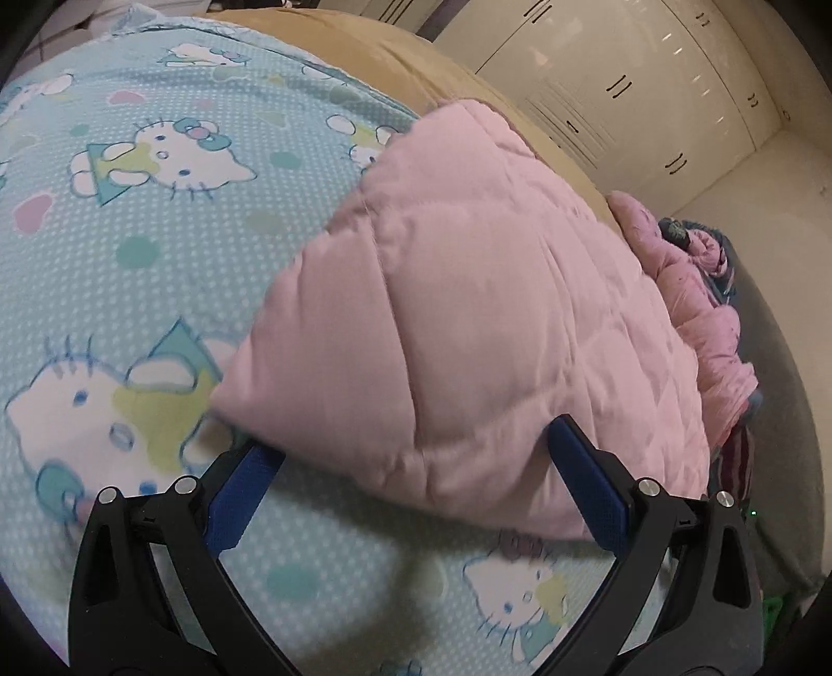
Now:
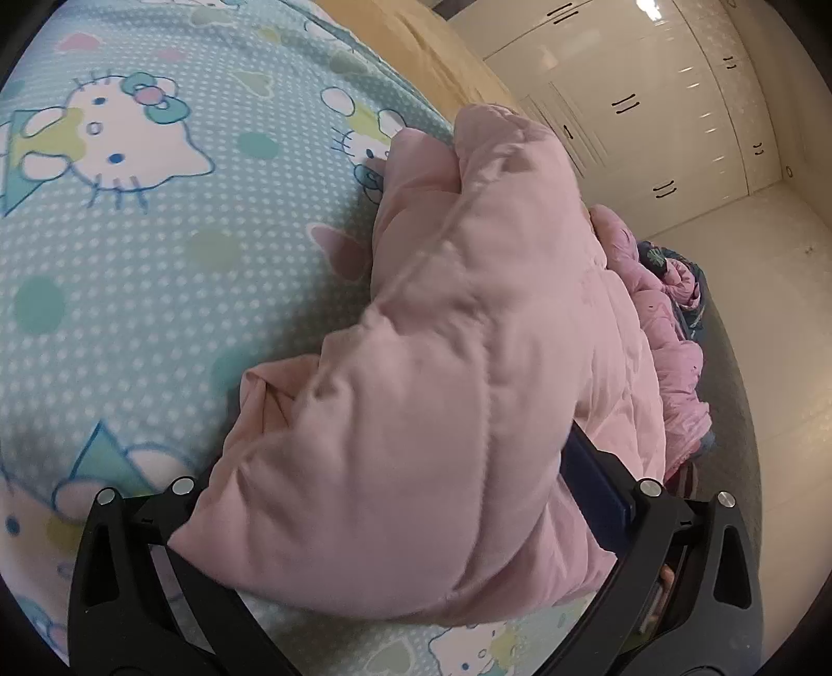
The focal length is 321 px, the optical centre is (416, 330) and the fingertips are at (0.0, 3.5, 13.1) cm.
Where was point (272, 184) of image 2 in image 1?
[300, 184]
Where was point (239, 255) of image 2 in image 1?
[282, 226]
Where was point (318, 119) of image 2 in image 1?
[327, 139]
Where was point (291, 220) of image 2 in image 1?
[317, 205]
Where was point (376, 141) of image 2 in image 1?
[376, 150]
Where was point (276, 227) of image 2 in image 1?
[307, 210]
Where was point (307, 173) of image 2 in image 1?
[325, 176]
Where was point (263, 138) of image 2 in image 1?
[289, 155]
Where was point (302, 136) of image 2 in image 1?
[317, 152]
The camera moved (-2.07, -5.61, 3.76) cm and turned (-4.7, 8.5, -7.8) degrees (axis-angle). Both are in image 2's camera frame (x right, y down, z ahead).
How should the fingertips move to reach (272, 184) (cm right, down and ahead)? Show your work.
Match in image 1: (300, 184)
Lens distortion: too large to triangulate
Estimated depth ≈ 13.4 cm
Right of the camera ≈ -7.1 cm
Down from the camera ≈ -7.2 cm
Offset = (right, down, depth) - fingertips = (-7.1, -7.2, 13.4) - (0.0, 3.5, 13.1) = (-7.1, -10.7, 0.3) cm
Between the fingers? no
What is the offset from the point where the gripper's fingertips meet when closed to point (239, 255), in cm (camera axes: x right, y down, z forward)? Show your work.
Match in image 1: (282, 226)
Lens distortion: too large to triangulate
Estimated depth ≈ 11.4 cm
Right of the camera ≈ -7.2 cm
Down from the camera ≈ -3.1 cm
Offset = (right, down, depth) - fingertips = (-7.2, -3.1, 11.4) - (0.0, 3.5, 13.1) = (-7.2, -6.6, -1.7) cm
Between the fingers? no
